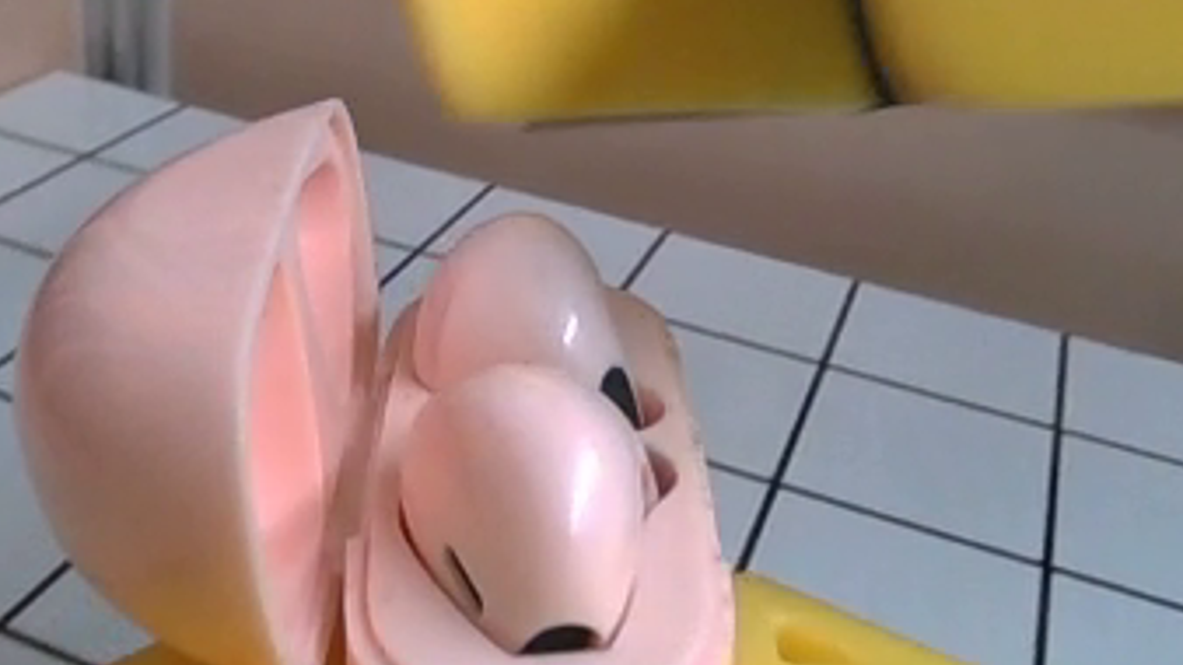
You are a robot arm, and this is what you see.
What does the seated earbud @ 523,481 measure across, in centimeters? 1.3 centimeters
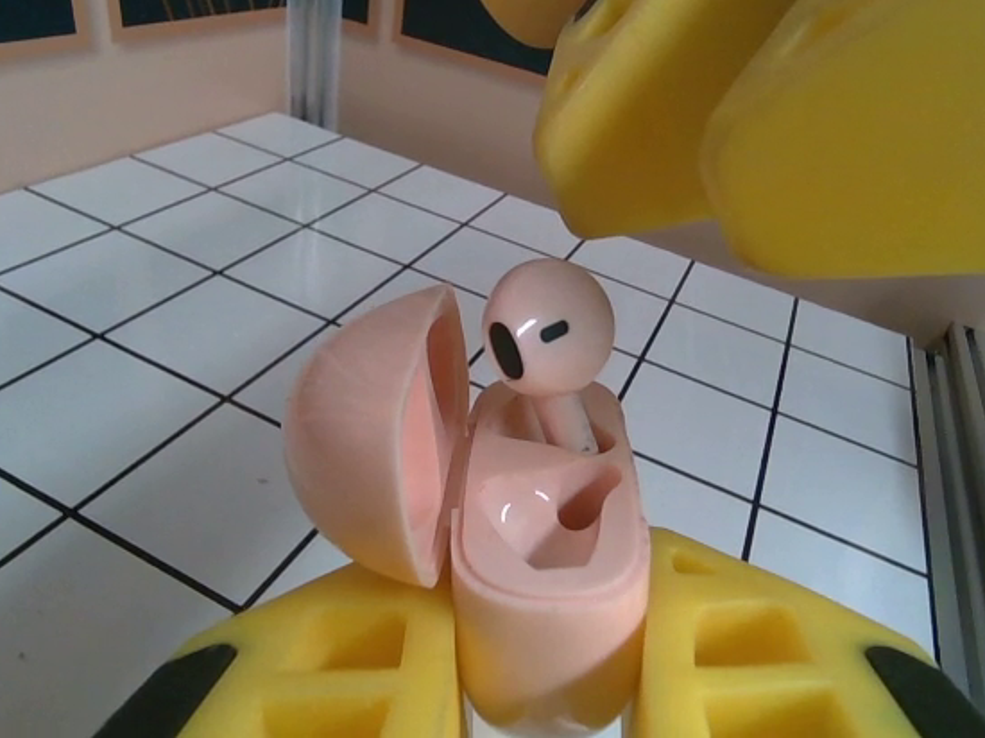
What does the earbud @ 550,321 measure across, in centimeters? 1.4 centimeters
